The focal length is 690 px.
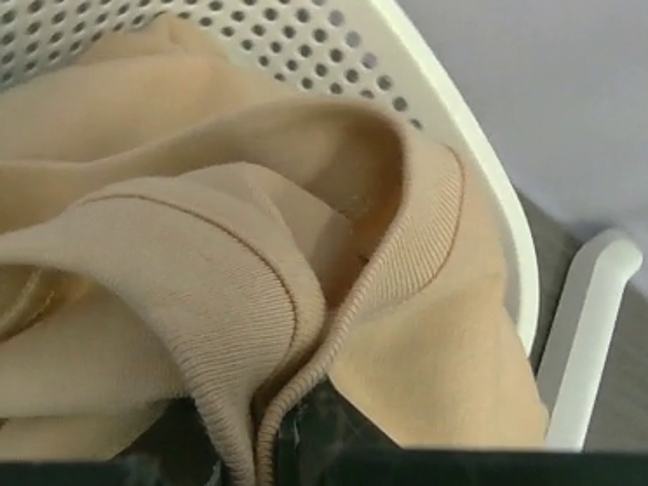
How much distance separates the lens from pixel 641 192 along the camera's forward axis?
0.398 meters

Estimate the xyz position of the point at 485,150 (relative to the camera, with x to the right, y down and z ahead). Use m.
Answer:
(0.069, -0.039, 0.299)

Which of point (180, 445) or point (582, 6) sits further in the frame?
point (582, 6)

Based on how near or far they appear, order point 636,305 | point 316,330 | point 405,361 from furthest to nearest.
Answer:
1. point 636,305
2. point 405,361
3. point 316,330

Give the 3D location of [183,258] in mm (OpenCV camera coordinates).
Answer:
(-22, 2, 106)

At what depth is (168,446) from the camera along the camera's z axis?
0.278 ft

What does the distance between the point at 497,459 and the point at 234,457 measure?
0.180 feet

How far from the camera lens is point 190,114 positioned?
0.244 metres

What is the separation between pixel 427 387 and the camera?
138 millimetres

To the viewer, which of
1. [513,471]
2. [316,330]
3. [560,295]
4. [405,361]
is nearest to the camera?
[513,471]

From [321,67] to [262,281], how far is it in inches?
9.21

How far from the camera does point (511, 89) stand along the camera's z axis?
1.223 ft

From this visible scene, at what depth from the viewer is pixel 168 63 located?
0.249 metres

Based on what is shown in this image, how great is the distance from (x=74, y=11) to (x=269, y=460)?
0.775 feet

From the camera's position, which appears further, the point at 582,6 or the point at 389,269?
the point at 582,6

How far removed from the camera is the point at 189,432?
0.295 feet

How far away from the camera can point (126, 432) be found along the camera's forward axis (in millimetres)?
113

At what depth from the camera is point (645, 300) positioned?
470 mm

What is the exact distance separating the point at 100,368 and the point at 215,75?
6.58 inches

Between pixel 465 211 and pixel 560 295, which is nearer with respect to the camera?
pixel 465 211

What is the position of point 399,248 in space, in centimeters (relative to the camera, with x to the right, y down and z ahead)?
(1.3, 0.1, 12.4)

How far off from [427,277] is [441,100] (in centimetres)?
18.2

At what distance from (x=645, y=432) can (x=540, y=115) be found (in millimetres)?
216
